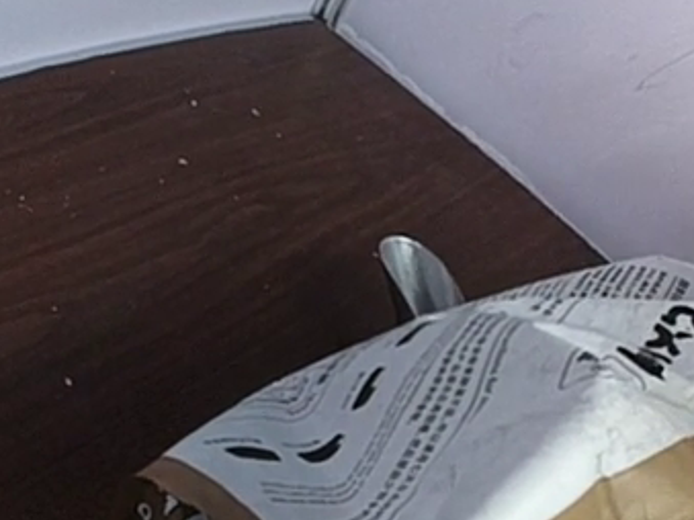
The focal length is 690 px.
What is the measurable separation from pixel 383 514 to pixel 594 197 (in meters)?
0.67

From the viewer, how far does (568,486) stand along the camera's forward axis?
0.12 meters

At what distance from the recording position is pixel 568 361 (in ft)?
0.54

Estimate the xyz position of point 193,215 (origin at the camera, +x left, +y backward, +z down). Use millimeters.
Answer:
(114, -504, -33)

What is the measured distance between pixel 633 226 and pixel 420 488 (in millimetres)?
654

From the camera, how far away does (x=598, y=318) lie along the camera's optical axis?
0.20 m

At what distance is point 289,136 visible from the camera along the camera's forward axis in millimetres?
621

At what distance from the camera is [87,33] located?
2.002 ft

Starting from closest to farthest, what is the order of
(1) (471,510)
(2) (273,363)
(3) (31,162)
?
(1) (471,510) < (2) (273,363) < (3) (31,162)

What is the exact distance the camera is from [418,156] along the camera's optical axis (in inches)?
26.64

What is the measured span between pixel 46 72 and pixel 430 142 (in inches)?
15.16

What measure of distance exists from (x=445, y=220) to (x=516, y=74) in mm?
235

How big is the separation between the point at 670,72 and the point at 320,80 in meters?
0.36

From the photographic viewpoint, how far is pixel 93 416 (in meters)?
0.36

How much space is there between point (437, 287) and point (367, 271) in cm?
8.2

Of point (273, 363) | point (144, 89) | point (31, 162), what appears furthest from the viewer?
point (144, 89)

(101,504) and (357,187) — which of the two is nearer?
(101,504)

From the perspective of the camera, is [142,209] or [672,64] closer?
[142,209]

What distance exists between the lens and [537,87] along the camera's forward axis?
2.406ft

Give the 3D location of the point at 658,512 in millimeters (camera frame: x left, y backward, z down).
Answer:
(-65, -127, 53)

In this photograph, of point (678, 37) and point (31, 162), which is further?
point (678, 37)

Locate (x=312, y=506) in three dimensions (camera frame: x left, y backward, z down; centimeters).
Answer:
(0.9, -15.2, 5.7)

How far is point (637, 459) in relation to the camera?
0.13 metres
